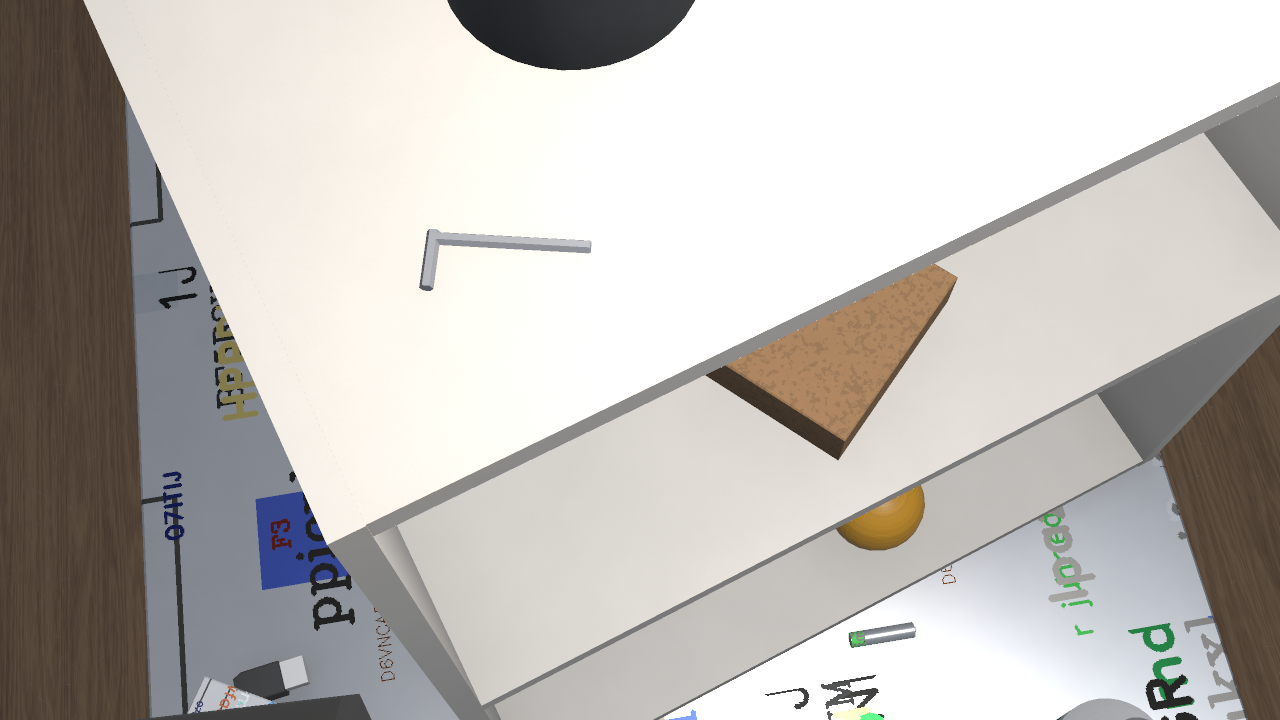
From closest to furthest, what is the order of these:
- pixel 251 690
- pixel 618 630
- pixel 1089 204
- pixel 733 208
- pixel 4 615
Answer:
pixel 733 208, pixel 618 630, pixel 1089 204, pixel 251 690, pixel 4 615

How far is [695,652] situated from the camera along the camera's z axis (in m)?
0.98

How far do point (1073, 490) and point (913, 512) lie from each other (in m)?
0.14

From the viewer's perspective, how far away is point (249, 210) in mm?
450

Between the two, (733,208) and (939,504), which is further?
(939,504)

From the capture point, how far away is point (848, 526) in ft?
3.19

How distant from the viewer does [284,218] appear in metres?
0.45

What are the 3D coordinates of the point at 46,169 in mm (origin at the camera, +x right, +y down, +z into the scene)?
(-844, -271, 2090)

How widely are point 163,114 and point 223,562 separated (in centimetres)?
61.7

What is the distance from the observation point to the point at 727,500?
2.357 feet

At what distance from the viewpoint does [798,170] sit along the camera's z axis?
0.45m

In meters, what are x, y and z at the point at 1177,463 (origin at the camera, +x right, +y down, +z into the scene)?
(0.695, 0.134, 1.900)

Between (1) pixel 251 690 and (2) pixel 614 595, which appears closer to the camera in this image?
(2) pixel 614 595

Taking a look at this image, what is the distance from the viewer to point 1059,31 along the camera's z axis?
1.550 ft

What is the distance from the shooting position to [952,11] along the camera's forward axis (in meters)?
0.48

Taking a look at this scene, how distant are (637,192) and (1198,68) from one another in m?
0.18

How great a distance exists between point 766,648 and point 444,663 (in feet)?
1.45
